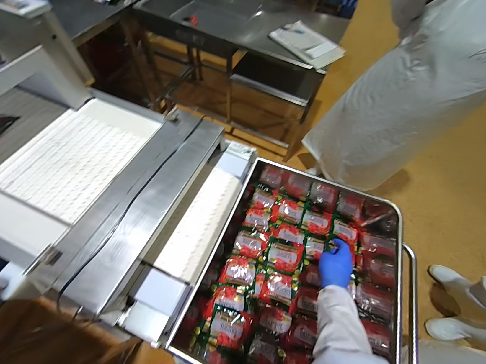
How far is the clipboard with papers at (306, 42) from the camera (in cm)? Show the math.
Opposite edges: (280, 27), (334, 61)
Real size ≈ 31.8 cm
Apparent size = √((334 − 280)² + (61 − 27)²) = 64 px
Focal length ≈ 200 px
Depth = focal length × real size / apparent size = 200 × 31.8 / 64 = 99.4 cm
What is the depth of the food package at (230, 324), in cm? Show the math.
Opposite edges: (211, 318), (251, 329)
Real size ≈ 14.9 cm
Apparent size = √((251 − 211)² + (329 − 318)²) = 41 px
Depth = focal length × real size / apparent size = 200 × 14.9 / 41 = 72.7 cm
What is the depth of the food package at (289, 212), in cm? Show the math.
Opposite edges: (272, 207), (302, 215)
Real size ≈ 14.1 cm
Apparent size = √((302 − 272)² + (215 − 207)²) = 31 px
Depth = focal length × real size / apparent size = 200 × 14.1 / 31 = 91.0 cm
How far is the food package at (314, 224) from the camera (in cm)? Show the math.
Opposite edges: (301, 221), (331, 226)
Real size ≈ 13.1 cm
Apparent size = √((331 − 301)² + (226 − 221)²) = 30 px
Depth = focal length × real size / apparent size = 200 × 13.1 / 30 = 87.3 cm
